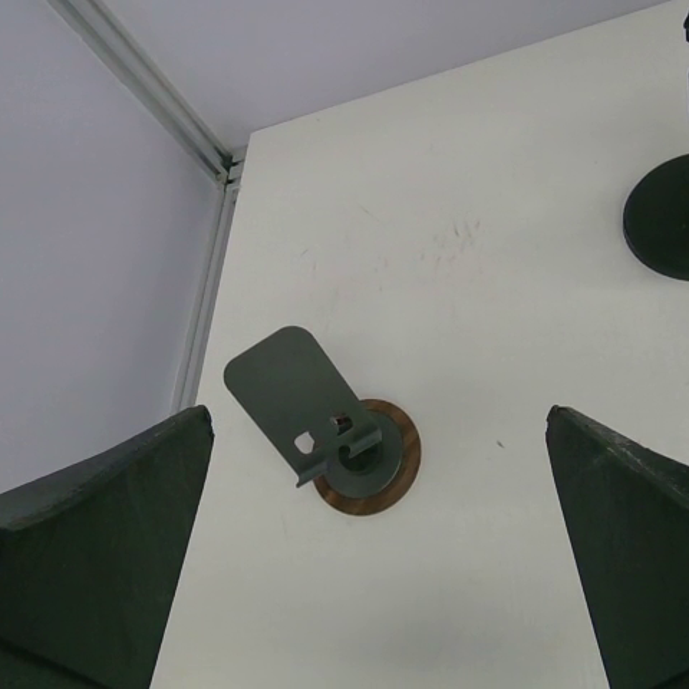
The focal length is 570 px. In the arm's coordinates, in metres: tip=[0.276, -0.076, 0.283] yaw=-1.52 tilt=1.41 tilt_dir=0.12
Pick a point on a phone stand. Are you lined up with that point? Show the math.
Phone stand: at (376, 460)
Going straight down, the gripper lands at: (549, 566)
Offset right in the image: about -0.117 m
Offset up in the image: about 0.084 m
Image right, in the arm's axes = (cos(yaw), sin(yaw)) = (cos(-1.52), sin(-1.52)) = (0.051, -0.999)
Image up, in the arm's axes = (-sin(yaw), cos(yaw)) = (0.999, 0.051)
Move = offset right * image right + offset up * image up = -0.117 * (0.051, -0.999) + 0.084 * (0.999, 0.051) = (0.078, 0.121) m
Goal = tip + move = (0.276, -0.076) + (0.078, 0.121) = (0.354, 0.045) m
Length of the move = sqrt(0.078^2 + 0.121^2) = 0.144 m
Lined up (within 0.02 m)? 0.144 >= 0.02, so no
